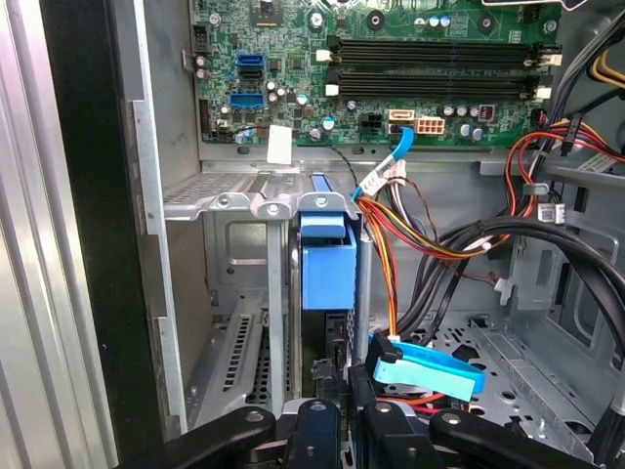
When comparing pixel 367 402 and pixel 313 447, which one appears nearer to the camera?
pixel 313 447

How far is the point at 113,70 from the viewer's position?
116 millimetres

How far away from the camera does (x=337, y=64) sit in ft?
0.846

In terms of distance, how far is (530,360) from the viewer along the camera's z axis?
11.32 inches

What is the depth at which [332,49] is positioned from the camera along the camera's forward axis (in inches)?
9.88

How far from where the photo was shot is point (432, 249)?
0.246 metres

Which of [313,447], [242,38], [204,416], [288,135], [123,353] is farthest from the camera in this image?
[242,38]

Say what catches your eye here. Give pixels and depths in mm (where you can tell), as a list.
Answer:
- light blue flat cable (429, 371)
- disk (327, 269): 154 mm

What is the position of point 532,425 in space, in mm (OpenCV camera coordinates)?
(129, 109, 223)

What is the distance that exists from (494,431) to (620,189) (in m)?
0.187

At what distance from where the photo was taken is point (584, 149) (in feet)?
0.837

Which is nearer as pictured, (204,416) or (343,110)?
(204,416)

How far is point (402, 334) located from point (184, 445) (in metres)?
0.198

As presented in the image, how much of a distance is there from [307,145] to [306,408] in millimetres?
204

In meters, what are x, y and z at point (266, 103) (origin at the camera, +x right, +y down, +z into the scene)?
(-0.032, -0.094, 0.267)

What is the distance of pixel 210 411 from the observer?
205 millimetres

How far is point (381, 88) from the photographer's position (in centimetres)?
26.5

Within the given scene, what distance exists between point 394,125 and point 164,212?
7.38 inches
